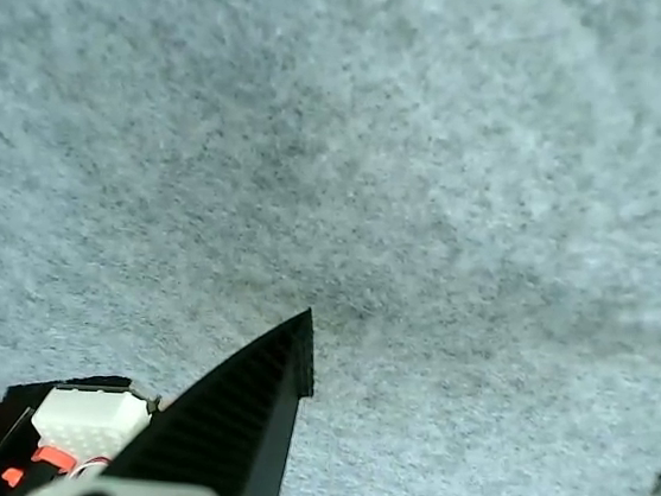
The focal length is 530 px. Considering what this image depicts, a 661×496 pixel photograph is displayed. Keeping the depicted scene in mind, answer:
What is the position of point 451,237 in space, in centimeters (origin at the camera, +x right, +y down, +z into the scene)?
(2.7, -0.2, 11.9)

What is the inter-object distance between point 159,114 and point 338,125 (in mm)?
40

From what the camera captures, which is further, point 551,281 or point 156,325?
point 156,325

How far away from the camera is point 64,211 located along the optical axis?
0.15 m

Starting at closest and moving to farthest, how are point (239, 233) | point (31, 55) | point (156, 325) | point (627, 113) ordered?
point (627, 113)
point (31, 55)
point (239, 233)
point (156, 325)

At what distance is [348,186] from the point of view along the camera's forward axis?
11.6 cm

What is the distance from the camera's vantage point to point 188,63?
0.344 feet

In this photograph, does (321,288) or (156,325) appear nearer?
(321,288)

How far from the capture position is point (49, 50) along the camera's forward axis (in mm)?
112

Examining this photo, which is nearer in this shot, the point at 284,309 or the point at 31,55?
the point at 31,55

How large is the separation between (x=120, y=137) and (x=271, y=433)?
7.4 cm

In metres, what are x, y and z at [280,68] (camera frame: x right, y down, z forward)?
(-0.009, -0.033, 0.100)

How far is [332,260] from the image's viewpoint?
0.14 m

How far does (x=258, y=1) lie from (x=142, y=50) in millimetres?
28

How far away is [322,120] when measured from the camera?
106 millimetres

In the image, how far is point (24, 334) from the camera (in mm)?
211

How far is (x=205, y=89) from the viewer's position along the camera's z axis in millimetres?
108

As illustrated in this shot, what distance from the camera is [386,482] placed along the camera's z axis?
0.23m

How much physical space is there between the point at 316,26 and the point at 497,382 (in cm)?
11.2

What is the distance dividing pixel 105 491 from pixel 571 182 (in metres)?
0.09

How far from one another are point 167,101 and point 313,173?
3.4cm

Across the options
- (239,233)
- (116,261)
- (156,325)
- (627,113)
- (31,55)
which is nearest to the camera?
(627,113)

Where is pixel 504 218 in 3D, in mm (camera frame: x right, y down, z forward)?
(36, -6, 111)
